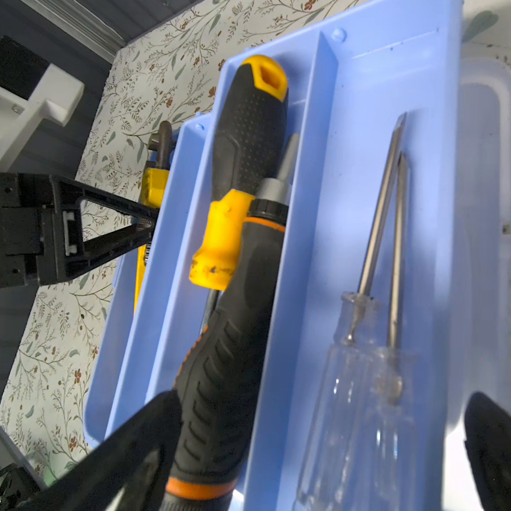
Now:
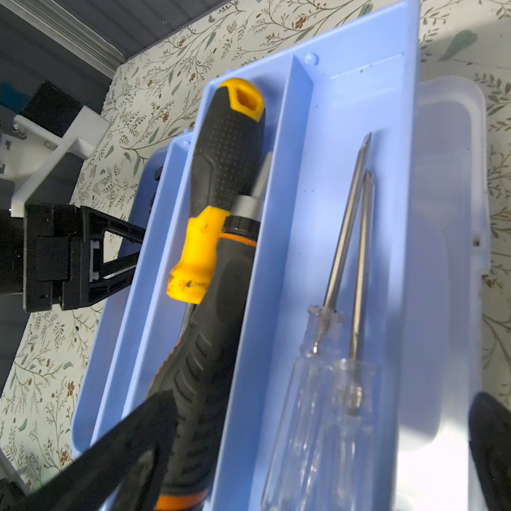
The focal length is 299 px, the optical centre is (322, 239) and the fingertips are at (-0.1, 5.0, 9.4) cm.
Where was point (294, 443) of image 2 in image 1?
[330, 433]
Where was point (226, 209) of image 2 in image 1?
[250, 192]
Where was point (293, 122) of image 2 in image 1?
[320, 102]
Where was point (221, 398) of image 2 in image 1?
[252, 386]
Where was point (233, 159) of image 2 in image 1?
[257, 140]
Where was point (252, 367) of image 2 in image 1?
[282, 354]
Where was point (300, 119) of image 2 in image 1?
[326, 100]
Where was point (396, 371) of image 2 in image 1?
[440, 360]
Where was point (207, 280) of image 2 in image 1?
[232, 266]
